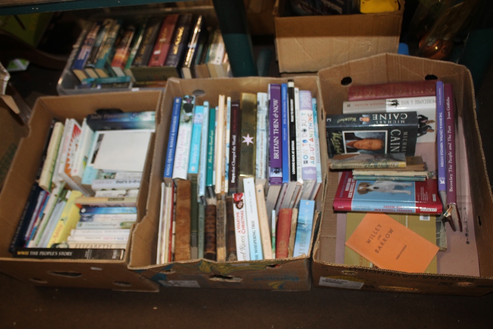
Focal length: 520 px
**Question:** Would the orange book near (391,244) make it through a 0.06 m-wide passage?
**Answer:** Nope.

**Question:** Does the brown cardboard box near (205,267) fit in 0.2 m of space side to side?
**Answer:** Nope.

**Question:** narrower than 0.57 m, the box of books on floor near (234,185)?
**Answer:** Yep.

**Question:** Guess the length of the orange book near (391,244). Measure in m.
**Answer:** 0.20 m.

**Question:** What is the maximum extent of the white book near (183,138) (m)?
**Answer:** 0.20 m.

